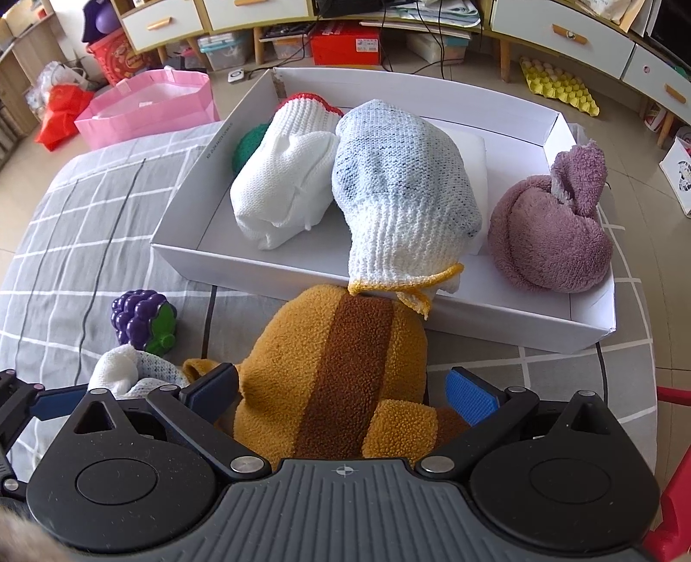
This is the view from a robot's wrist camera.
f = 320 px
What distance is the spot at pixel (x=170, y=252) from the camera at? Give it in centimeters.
The camera is 18.3 centimeters from the spot at pixel (x=170, y=252).

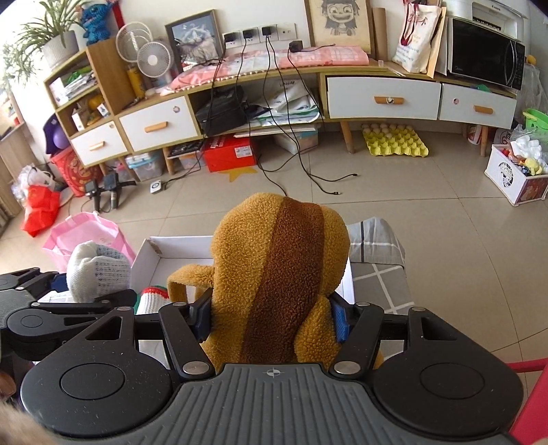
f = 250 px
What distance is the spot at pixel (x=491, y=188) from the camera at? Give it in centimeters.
The camera is 79.6 centimeters from the spot at pixel (x=491, y=188).

